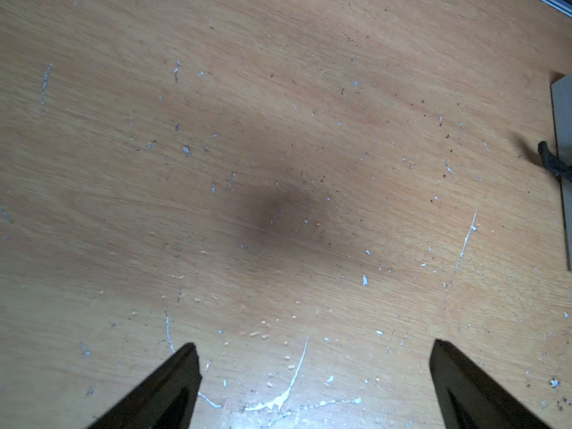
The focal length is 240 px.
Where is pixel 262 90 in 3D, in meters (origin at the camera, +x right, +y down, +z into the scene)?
(-0.018, -0.094, 0.199)

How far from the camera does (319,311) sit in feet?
0.582

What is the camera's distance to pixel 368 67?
214mm

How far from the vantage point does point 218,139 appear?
188 millimetres

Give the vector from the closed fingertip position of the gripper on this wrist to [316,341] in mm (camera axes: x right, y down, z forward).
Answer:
(13, 36, 79)

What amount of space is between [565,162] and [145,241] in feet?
1.281

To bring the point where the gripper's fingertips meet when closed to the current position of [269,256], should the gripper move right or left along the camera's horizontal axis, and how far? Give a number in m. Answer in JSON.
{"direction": "left", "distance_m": 0.021}

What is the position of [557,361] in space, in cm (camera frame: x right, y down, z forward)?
(24.3, 12.4, 18.9)

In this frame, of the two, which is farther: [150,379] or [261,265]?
[261,265]

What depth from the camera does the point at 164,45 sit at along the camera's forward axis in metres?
0.196

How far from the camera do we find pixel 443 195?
20.3 centimetres

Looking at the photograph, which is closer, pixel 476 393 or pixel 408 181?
pixel 476 393

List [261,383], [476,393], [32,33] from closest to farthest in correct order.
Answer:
[476,393], [261,383], [32,33]

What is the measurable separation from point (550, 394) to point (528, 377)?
0.084 feet

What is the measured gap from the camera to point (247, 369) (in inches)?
6.54

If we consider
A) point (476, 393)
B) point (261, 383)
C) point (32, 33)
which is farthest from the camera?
point (32, 33)

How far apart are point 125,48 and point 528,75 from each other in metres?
0.384

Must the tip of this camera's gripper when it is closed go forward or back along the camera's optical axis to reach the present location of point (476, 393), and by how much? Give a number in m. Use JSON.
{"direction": "back", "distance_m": 0.034}

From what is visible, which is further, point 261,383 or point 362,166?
point 362,166

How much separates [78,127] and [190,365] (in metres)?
0.173

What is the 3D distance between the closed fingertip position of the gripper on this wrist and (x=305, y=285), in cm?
8.5

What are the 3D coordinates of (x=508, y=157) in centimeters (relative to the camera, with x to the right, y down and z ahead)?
(22.0, -5.3, 21.6)

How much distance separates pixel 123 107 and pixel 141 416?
0.605 ft

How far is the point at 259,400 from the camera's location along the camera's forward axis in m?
0.164

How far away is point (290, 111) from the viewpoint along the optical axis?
19.9cm

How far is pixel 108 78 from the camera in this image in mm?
187

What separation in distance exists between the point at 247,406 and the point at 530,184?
311mm
